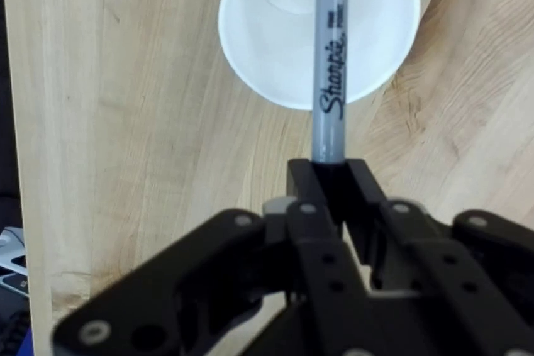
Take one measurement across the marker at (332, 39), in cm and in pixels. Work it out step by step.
Actual size ≈ 1.1 cm
Endpoints: (315, 39), (346, 40)
Apparent size = √((346 − 315)² + (40 − 39)²) = 31 px
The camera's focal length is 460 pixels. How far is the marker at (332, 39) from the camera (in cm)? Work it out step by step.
Depth = focal length × actual size ÷ apparent size = 460 × 1.1 ÷ 31 = 16.3 cm
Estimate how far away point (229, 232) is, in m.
0.11
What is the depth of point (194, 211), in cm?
43.2
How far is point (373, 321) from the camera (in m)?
0.08
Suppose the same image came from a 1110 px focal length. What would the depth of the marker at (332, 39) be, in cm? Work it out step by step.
Depth = focal length × actual size ÷ apparent size = 1110 × 1.1 ÷ 31 = 39.4 cm
